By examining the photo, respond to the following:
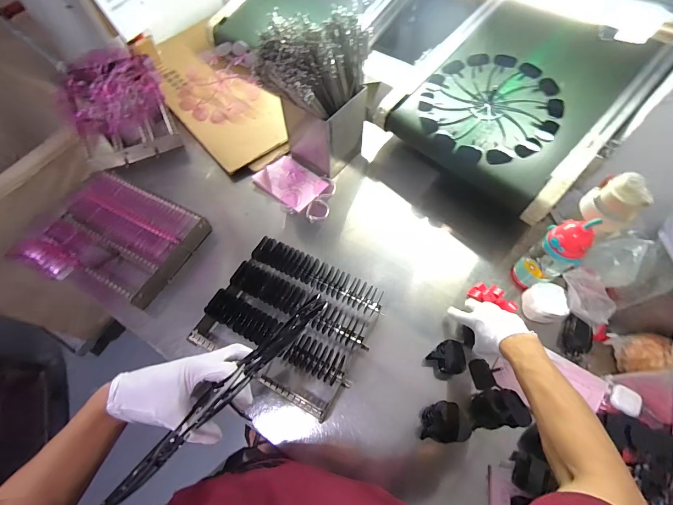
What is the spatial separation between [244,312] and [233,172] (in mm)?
451

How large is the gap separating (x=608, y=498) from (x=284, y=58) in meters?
0.763

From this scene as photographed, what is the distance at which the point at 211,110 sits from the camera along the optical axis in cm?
104.6

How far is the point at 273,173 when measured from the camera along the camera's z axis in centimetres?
89.5

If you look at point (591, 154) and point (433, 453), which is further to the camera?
point (433, 453)

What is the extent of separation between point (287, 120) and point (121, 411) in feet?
2.427

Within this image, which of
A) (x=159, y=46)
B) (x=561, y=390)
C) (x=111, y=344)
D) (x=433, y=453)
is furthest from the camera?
(x=111, y=344)

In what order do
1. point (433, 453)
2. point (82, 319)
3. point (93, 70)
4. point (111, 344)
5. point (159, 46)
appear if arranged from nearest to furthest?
point (433, 453), point (93, 70), point (159, 46), point (82, 319), point (111, 344)

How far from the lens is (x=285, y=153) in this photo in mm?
951

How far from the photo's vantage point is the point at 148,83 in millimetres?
959

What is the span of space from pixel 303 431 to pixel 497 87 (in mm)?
1126

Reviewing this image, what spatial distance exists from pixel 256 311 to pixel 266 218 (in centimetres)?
35.9

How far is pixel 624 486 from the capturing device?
1.047 feet

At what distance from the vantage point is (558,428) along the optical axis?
1.259 ft

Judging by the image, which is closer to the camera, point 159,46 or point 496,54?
point 496,54

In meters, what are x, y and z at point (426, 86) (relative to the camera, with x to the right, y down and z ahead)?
(0.239, -0.439, 0.864)

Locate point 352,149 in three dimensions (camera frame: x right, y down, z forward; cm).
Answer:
(4.4, -28.8, 91.4)

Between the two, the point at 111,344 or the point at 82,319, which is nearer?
the point at 82,319

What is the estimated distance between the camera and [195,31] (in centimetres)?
118.0

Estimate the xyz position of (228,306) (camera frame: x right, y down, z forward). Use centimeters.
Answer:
(-21.6, 10.8, 65.3)

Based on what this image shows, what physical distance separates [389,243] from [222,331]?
0.447 m

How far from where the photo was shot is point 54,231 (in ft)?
2.587

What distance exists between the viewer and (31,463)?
324 mm
